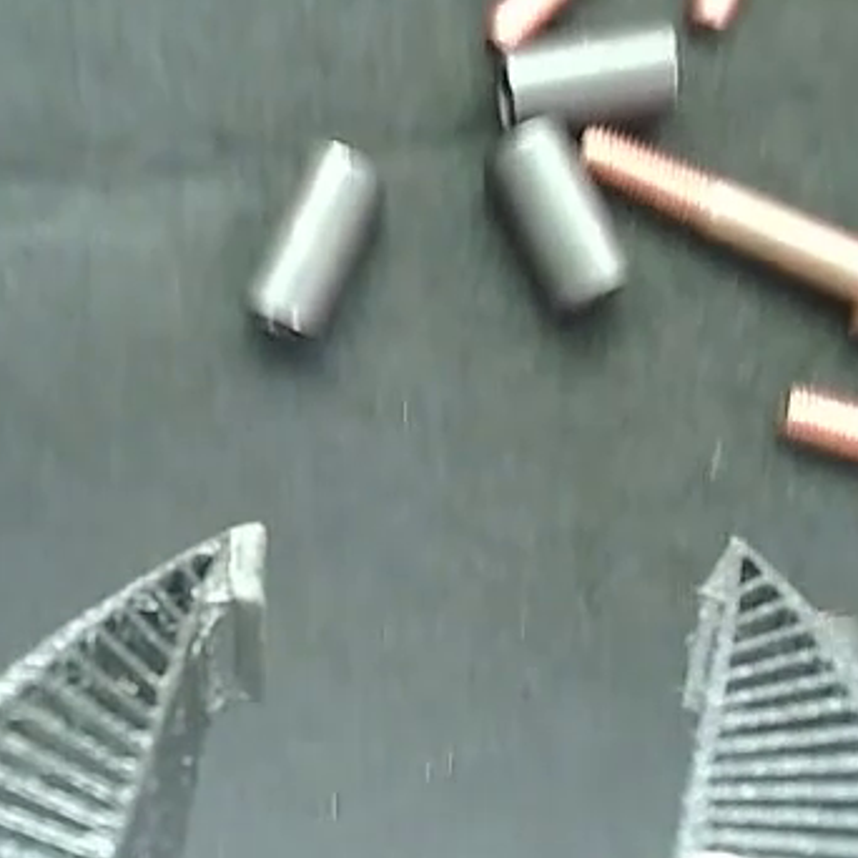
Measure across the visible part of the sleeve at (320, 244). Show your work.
Actual size ≈ 1.7 cm
Endpoints: (276, 223), (357, 262)
Size in the image = √((357 - 276)² + (262 - 223)²) = 90 px
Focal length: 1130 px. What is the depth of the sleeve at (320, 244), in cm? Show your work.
Distance from the camera = focal length · actual size / size in the image = 1130 · 1.7 / 90 = 21.3 cm
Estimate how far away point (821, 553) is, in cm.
21.7
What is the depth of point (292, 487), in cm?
21.8
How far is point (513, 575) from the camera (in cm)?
21.6
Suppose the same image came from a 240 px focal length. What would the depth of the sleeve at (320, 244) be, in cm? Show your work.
Distance from the camera = focal length · actual size / size in the image = 240 · 1.7 / 90 = 4.5 cm
